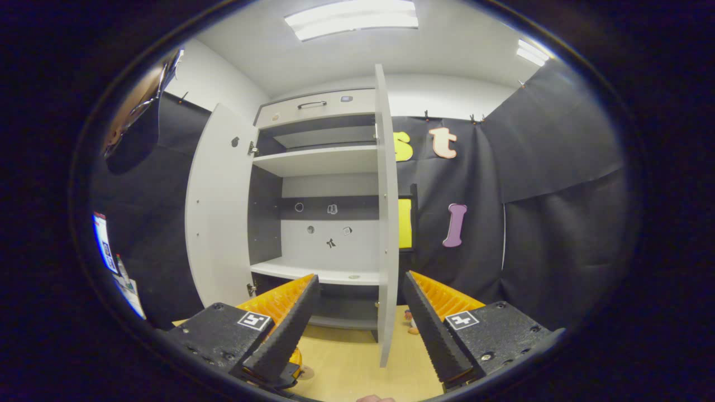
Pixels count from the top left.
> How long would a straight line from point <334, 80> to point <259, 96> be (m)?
0.883
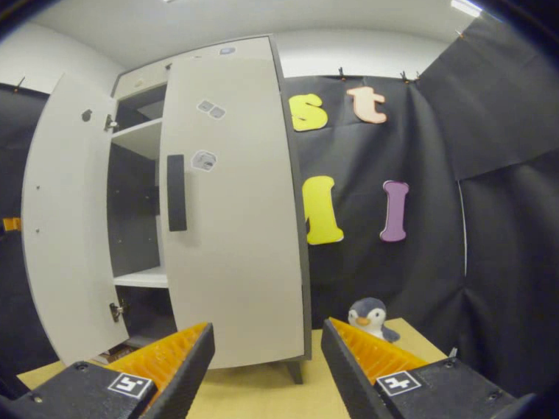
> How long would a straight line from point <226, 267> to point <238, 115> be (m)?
0.349
